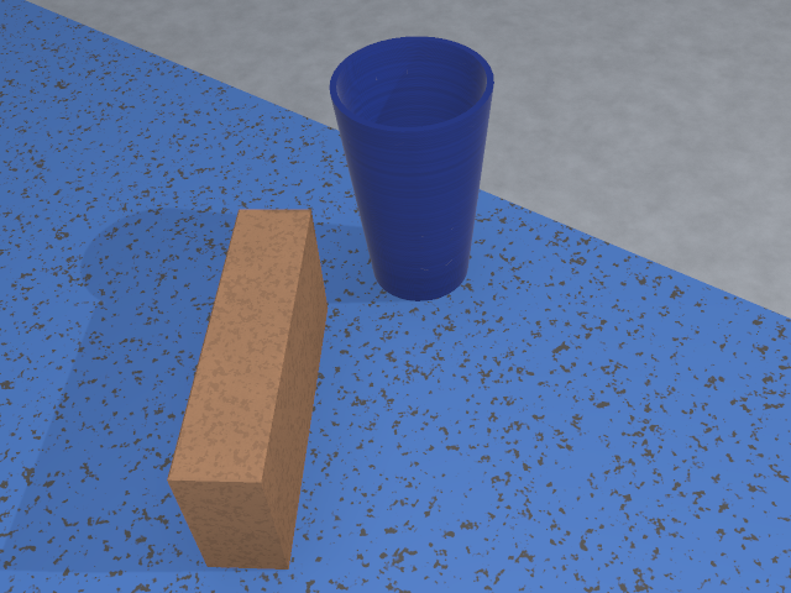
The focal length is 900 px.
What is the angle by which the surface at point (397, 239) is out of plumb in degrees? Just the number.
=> 5
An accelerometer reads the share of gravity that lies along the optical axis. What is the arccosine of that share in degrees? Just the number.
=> 42
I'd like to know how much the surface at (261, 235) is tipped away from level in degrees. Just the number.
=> 0
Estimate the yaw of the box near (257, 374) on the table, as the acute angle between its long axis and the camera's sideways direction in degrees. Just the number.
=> 86
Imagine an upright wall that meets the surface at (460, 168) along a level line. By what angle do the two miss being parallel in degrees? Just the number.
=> 5
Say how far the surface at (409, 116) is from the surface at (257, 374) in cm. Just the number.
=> 15.9
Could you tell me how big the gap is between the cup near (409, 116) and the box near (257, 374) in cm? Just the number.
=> 2.3
